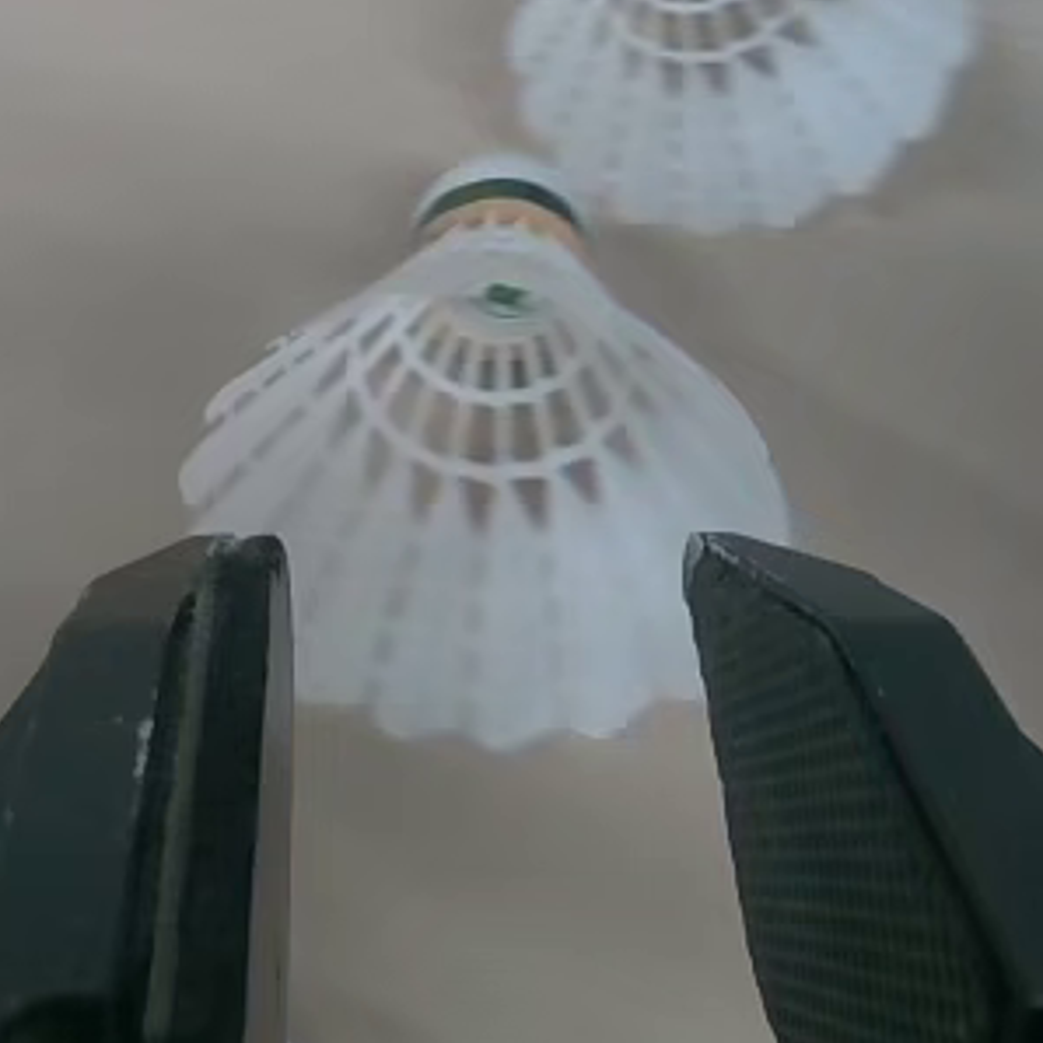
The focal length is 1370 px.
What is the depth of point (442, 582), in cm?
17.6
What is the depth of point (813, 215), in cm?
21.6
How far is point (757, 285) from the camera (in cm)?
20.9
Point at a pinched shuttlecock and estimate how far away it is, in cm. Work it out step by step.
Pixel: (747, 19)
Edges: (516, 21), (971, 21)
Apparent span = 971 - 516 = 455 px
Physical span ≈ 7.4 cm
Distance from the camera = focal length · physical span / apparent span = 1370 · 7.4 / 455 = 22.3 cm
